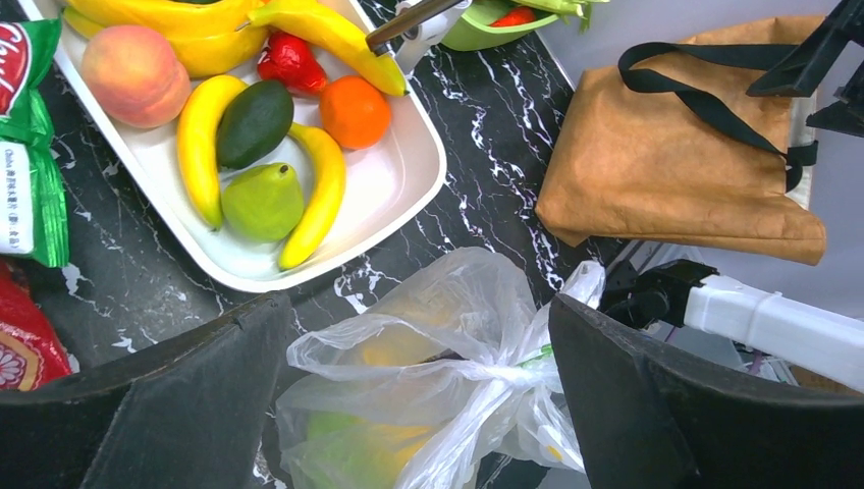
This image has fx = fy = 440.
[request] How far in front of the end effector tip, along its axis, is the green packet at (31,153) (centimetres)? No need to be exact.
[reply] 15 cm
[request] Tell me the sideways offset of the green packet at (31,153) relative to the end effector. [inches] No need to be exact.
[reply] Left: 10 in
